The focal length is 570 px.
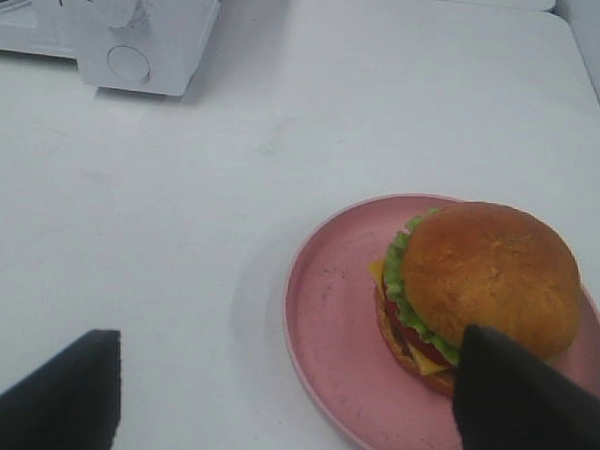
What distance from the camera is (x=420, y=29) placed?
2.088 feet

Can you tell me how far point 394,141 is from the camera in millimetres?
517

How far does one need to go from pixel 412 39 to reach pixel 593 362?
0.39 metres

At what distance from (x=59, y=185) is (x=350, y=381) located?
0.910 feet

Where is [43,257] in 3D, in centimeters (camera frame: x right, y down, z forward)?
(-18.6, 2.4, 41.4)

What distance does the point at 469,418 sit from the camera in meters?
0.12

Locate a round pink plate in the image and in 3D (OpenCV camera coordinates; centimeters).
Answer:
[335,310], at (2.4, 5.8, 39.2)

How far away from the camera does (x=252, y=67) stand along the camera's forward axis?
575mm

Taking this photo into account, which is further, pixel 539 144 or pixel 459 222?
pixel 539 144

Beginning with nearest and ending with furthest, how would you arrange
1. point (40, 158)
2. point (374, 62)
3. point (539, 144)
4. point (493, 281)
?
1. point (493, 281)
2. point (40, 158)
3. point (539, 144)
4. point (374, 62)

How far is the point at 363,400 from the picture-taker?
35.5 cm

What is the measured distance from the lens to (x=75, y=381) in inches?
3.69

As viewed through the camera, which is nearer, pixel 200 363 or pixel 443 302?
pixel 443 302

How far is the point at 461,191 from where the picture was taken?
484mm

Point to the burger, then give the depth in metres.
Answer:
(484, 282), 0.307 metres

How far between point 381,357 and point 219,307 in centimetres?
11.5

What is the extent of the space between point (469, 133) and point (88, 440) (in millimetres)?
488

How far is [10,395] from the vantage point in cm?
8.6

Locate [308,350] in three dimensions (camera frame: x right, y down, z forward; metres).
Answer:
(0.005, 0.081, 0.372)
